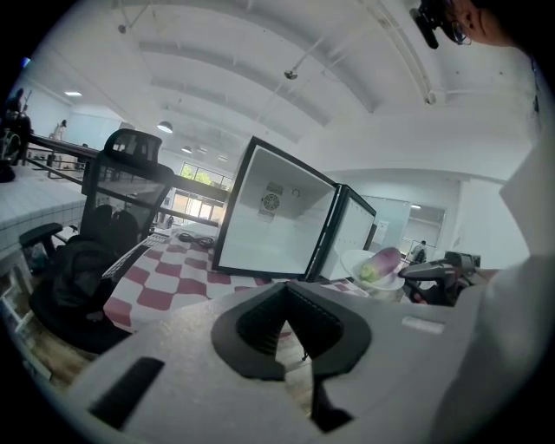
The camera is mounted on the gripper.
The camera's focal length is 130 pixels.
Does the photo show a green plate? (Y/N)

N

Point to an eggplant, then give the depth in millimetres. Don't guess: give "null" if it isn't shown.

(381,259), 202 mm

